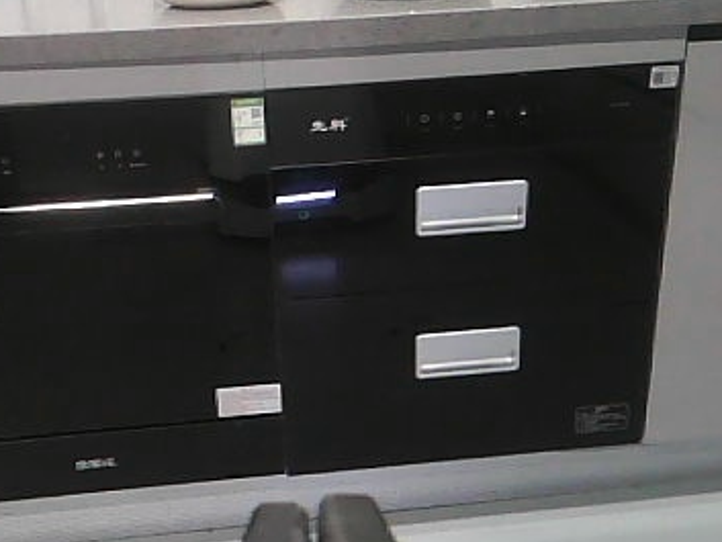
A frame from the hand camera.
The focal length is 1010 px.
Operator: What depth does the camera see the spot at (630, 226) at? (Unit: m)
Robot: It's 1.54m away.
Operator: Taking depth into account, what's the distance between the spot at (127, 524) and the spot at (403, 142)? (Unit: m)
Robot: My estimate is 0.76m.
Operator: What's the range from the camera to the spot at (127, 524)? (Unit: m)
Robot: Its depth is about 1.61m.
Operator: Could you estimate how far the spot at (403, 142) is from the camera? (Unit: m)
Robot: About 1.44m.
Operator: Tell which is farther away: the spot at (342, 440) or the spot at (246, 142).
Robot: The spot at (342, 440) is deeper.
